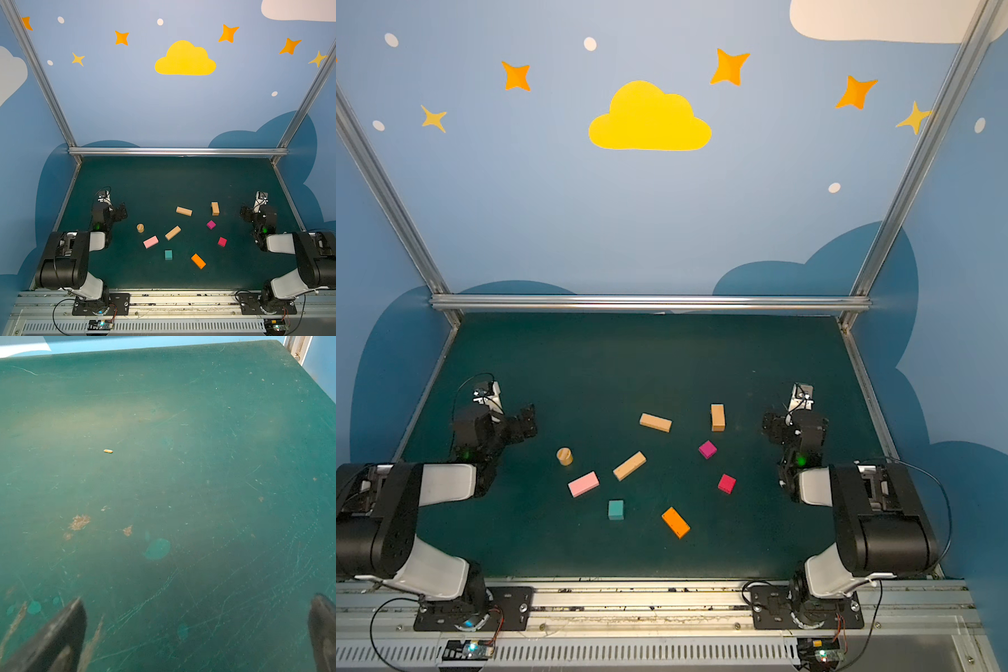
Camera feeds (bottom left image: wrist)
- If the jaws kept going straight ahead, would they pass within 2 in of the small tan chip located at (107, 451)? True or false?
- False
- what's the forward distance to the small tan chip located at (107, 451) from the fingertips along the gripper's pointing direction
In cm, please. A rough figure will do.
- 16 cm
